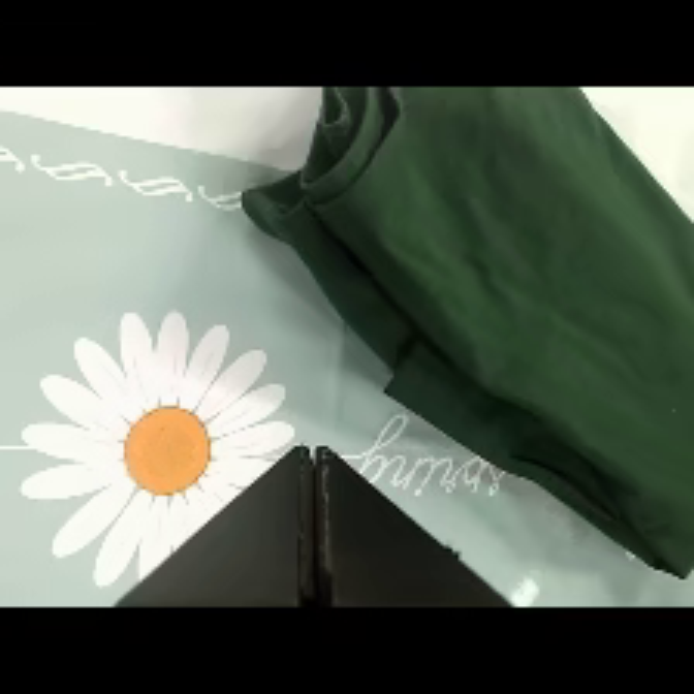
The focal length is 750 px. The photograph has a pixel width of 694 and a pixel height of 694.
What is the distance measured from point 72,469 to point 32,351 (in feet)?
0.17

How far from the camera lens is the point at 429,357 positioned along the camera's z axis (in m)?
0.37

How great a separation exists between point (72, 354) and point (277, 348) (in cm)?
9.2

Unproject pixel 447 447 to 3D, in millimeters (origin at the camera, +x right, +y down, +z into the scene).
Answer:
(66, 47, 395)

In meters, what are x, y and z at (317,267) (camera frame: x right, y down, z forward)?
(-0.003, -0.043, 0.348)

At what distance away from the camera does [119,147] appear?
0.32 meters

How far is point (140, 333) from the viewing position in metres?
0.32

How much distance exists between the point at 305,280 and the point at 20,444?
14.6 cm

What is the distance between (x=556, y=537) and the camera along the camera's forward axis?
1.408 ft

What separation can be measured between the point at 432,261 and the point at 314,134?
0.08 meters

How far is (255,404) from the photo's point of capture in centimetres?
34.5

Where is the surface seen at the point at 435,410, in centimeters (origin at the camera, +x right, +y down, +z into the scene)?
(5.7, 2.6, 37.8)

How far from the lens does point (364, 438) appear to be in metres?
0.37

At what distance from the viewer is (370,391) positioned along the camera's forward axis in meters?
0.37

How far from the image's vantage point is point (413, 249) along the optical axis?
32.4 centimetres

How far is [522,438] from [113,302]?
0.705 feet

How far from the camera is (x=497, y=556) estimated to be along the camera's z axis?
1.345ft

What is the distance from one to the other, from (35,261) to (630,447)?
0.28m
